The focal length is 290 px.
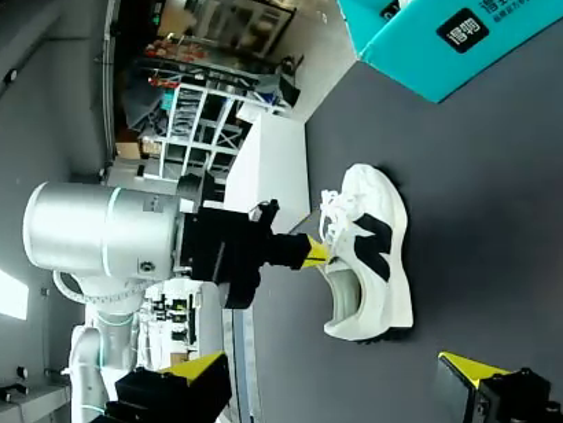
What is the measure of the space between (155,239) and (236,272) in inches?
3.56

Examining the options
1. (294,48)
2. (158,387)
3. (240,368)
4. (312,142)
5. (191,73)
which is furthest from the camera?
(294,48)

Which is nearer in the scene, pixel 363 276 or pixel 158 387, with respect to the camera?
pixel 158 387

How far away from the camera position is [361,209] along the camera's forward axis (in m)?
0.420

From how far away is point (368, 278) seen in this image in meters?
0.364

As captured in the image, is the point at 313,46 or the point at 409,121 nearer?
the point at 409,121

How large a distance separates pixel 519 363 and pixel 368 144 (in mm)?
453

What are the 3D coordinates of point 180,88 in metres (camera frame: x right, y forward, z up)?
(-1.282, 3.193, 1.525)

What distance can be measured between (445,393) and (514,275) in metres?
0.247

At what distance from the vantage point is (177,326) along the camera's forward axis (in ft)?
12.950

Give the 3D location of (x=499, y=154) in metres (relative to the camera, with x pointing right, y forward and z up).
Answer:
(0.258, 0.274, 0.081)

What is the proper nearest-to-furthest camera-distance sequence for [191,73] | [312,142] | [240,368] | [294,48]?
[312,142], [240,368], [191,73], [294,48]

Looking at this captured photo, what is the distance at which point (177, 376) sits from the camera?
75 millimetres

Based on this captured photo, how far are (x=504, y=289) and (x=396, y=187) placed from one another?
0.245 metres

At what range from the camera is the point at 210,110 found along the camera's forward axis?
4.200 m

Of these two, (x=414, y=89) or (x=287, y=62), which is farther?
(x=287, y=62)

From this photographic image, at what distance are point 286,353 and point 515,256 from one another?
0.643 meters

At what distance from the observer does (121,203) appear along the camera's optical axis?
0.871 feet

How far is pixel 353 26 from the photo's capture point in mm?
378

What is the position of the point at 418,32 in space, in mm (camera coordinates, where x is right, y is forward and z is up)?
(151, 276, 228)

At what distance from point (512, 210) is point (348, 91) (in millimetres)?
503

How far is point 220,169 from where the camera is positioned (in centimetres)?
505.4

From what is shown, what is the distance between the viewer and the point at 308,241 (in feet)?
1.228
